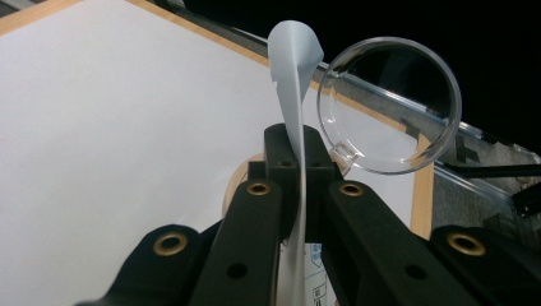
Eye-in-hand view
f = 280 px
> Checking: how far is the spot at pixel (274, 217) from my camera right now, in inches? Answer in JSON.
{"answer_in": 2.6}
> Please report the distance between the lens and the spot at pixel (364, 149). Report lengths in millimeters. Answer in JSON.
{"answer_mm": 184}
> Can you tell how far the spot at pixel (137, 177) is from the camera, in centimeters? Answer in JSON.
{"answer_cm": 25.6}
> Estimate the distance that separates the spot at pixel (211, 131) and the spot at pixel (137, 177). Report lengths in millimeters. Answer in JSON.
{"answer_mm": 90}
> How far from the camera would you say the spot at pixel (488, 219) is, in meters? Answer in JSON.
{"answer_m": 1.143}
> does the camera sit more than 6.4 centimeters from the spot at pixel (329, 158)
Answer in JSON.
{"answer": true}
